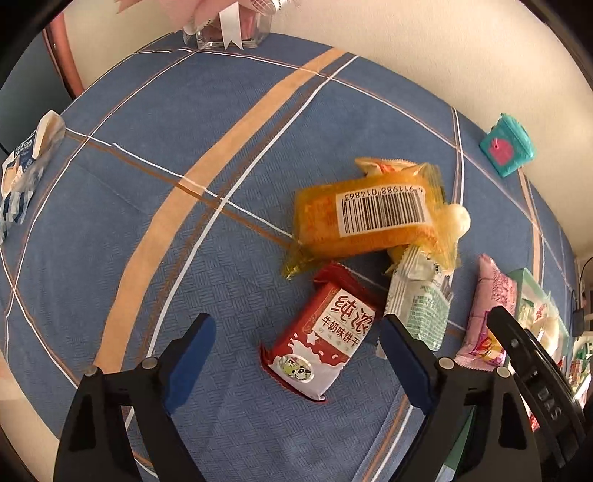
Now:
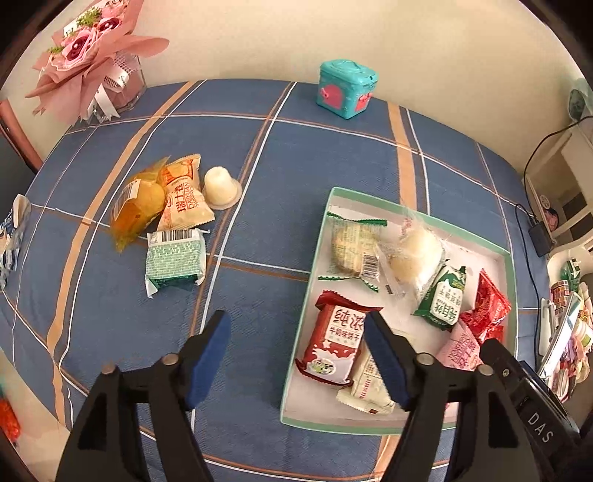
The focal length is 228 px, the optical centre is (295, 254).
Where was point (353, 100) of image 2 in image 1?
[518, 166]
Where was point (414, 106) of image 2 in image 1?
[529, 175]
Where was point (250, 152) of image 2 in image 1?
[456, 187]
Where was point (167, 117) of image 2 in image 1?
[330, 79]
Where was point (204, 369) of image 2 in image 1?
on the gripper
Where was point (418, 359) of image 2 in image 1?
on the gripper
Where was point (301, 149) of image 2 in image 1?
[489, 204]
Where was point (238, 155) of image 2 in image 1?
[446, 185]
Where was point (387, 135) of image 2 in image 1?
[526, 208]
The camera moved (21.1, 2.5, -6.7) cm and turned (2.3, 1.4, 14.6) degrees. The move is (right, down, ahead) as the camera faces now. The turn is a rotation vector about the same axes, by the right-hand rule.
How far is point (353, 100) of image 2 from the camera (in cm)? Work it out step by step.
Match in image 1: (518, 166)
Lens distortion: too large to triangulate
Estimated depth ≈ 28.5 cm
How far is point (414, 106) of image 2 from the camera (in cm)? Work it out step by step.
Match in image 1: (529, 175)
Lens distortion: too large to triangulate
Estimated depth ≈ 37.3 cm
